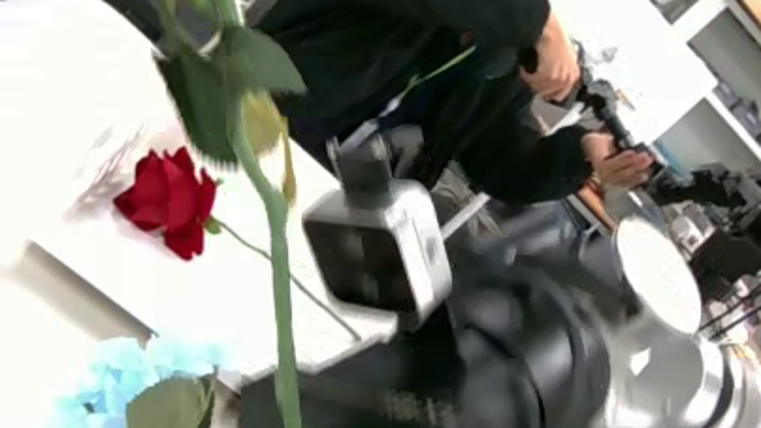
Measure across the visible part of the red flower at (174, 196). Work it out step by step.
True size ≈ 7.6 cm
Edges: (137, 170), (208, 219)
Size in the image = √((208 − 137)² + (219 − 170)²) = 86 px
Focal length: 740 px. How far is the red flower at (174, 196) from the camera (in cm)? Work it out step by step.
Depth = focal length × true size ÷ size in the image = 740 × 7.6 ÷ 86 = 65.4 cm
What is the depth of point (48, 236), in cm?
57.5
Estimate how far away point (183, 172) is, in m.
0.670
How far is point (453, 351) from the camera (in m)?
0.266
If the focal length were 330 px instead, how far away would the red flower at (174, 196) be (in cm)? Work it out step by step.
Depth = focal length × true size ÷ size in the image = 330 × 7.6 ÷ 86 = 29.2 cm
